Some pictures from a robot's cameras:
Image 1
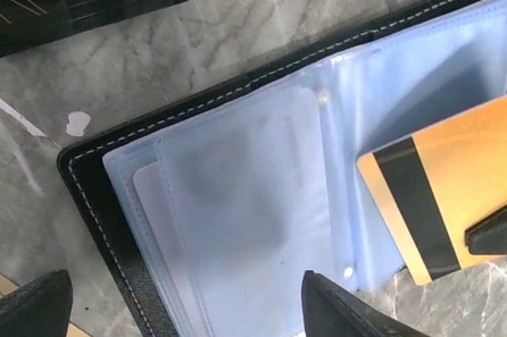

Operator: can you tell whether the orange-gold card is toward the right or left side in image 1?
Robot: Right.
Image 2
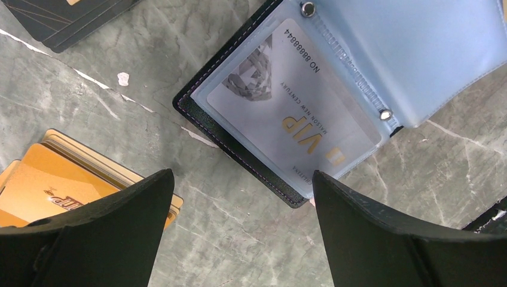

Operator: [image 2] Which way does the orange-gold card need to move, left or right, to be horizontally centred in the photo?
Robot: Right.
